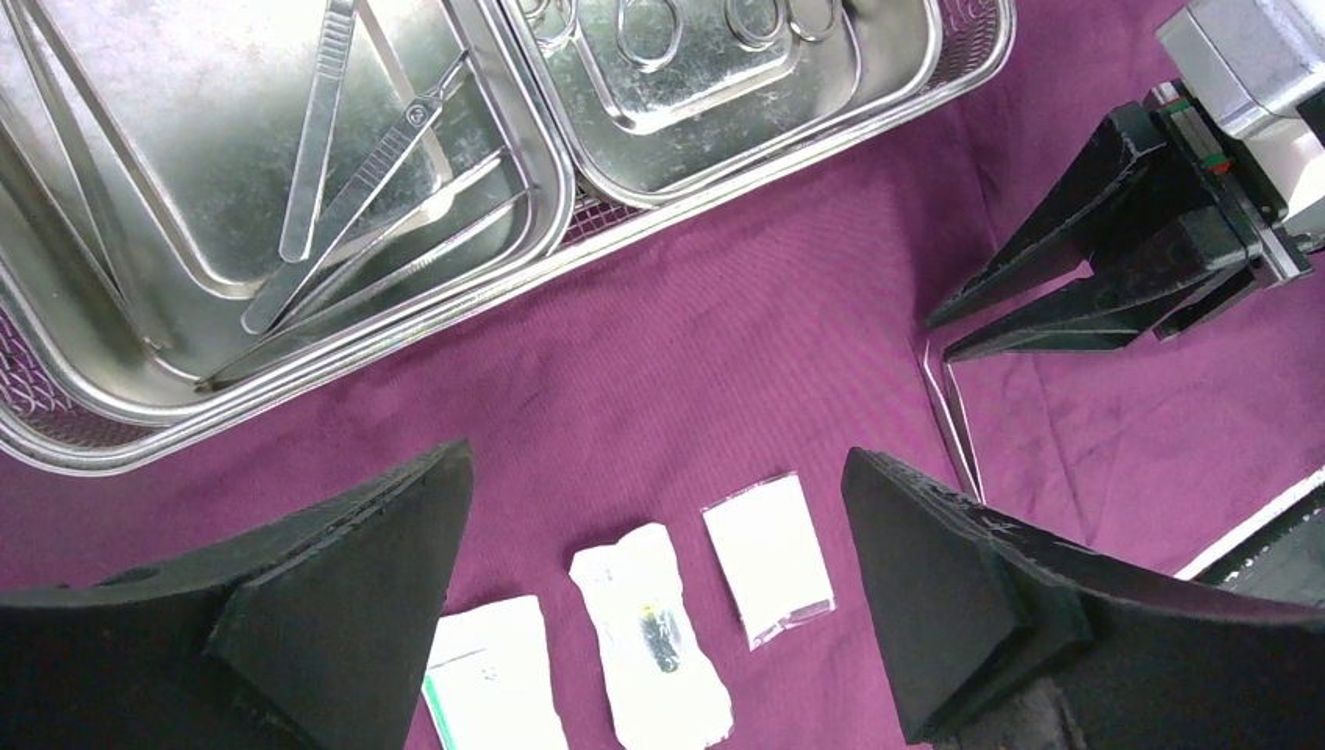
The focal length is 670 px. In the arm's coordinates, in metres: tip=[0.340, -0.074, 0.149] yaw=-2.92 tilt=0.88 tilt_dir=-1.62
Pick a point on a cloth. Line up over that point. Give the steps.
Cloth: pixel (692, 371)
Going straight down, the gripper lands at: (560, 416)
Gap right in the picture ≈ 0.058 m
Gap up in the picture ≈ 0.019 m
Picture right, in the arm's axes = (cos(yaw), sin(yaw)) = (cos(-2.92), sin(-2.92)) = (-0.976, -0.220)
Picture up, in the arm's axes = (-sin(yaw), cos(yaw)) = (0.220, -0.976)
Move = gap right × picture right + gap up × picture up = 0.058 × (-0.976, -0.220) + 0.019 × (0.220, -0.976) = (-0.052, -0.031) m
New position = tip + move = (0.340, -0.074) + (-0.052, -0.031) = (0.288, -0.105) m
Length of the move = √((-0.052)² + (-0.031)²) = 0.061 m
Already lined up (within 0.02 m)? 0.061 ≥ 0.02, so no
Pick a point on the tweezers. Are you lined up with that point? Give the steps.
Tweezers: pixel (411, 125)
Going straight down, the gripper lands at: (560, 416)
Gap right in the picture ≈ -0.056 m
Gap up in the picture ≈ 0.109 m
Picture right, in the arm's axes = (cos(yaw), sin(yaw)) = (cos(-2.92), sin(-2.92)) = (-0.976, -0.220)
Picture up, in the arm's axes = (-sin(yaw), cos(yaw)) = (0.220, -0.976)
Move = gap right × picture right + gap up × picture up = -0.056 × (-0.976, -0.220) + 0.109 × (0.220, -0.976) = (0.079, -0.094) m
New position = tip + move = (0.340, -0.074) + (0.079, -0.094) = (0.419, -0.168) m
Length of the move = √(0.079² + (-0.094)²) = 0.123 m
Lined up (within 0.02 m)? 0.123 ≥ 0.02, so no
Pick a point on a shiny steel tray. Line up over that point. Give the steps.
Shiny steel tray: pixel (196, 69)
Going straight down, the gripper lands at: (560, 416)
Gap right in the picture ≈ -0.125 m
Gap up in the picture ≈ 0.122 m
Picture right, in the arm's axes = (cos(yaw), sin(yaw)) = (cos(-2.92), sin(-2.92)) = (-0.976, -0.220)
Picture up, in the arm's axes = (-sin(yaw), cos(yaw)) = (0.220, -0.976)
Move = gap right × picture right + gap up × picture up = -0.125 × (-0.976, -0.220) + 0.122 × (0.220, -0.976) = (0.149, -0.092) m
New position = tip + move = (0.340, -0.074) + (0.149, -0.092) = (0.489, -0.166) m
Length of the move = √(0.149² + (-0.092)²) = 0.175 m
Already lined up (within 0.02 m)? 0.175 ≥ 0.02, so no
